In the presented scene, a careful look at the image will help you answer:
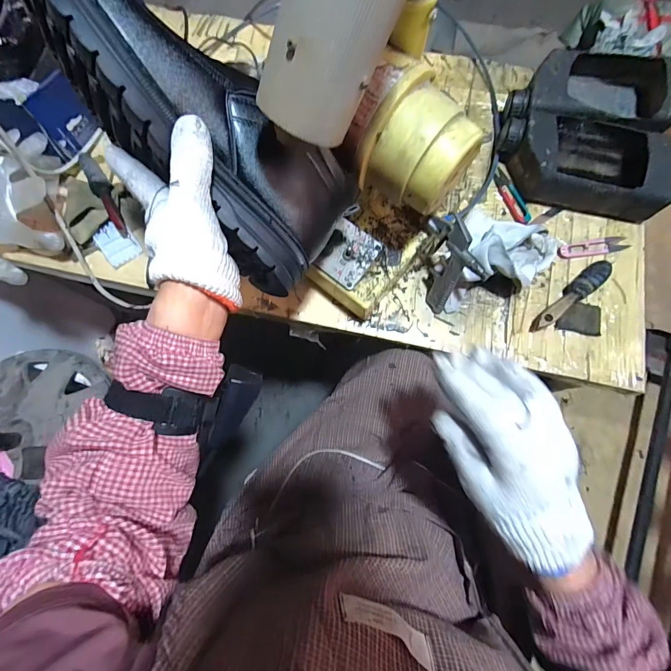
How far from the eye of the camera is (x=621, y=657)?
24.0 centimetres

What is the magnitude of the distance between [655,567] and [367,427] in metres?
0.967

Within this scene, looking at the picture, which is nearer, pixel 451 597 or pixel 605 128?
pixel 451 597

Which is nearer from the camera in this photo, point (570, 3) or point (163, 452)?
point (163, 452)

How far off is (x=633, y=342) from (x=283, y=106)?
521mm

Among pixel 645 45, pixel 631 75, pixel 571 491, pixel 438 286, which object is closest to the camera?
pixel 571 491

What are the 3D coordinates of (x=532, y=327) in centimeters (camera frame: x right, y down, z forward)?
(26.4, -1.0, 47.8)

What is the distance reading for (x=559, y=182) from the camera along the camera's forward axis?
0.477 m

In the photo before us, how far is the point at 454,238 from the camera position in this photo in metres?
0.420

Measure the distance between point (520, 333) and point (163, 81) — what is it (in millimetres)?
466

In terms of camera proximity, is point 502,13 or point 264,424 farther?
point 502,13

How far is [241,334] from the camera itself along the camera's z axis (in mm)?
942

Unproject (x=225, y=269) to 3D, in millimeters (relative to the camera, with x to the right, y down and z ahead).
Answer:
(-81, -49, 266)

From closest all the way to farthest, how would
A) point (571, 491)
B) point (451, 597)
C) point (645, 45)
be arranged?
point (571, 491) < point (451, 597) < point (645, 45)

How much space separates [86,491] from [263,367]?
2.352ft

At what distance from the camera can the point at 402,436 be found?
0.473 metres

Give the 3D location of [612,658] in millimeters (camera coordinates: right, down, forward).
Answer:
(186, 217, 241)

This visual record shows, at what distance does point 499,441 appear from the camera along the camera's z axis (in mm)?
250

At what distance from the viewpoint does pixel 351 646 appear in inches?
7.60

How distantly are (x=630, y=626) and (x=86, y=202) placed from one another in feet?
2.343

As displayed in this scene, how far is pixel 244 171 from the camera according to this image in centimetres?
28.5

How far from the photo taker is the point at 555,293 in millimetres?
495

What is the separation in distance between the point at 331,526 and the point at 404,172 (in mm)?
343
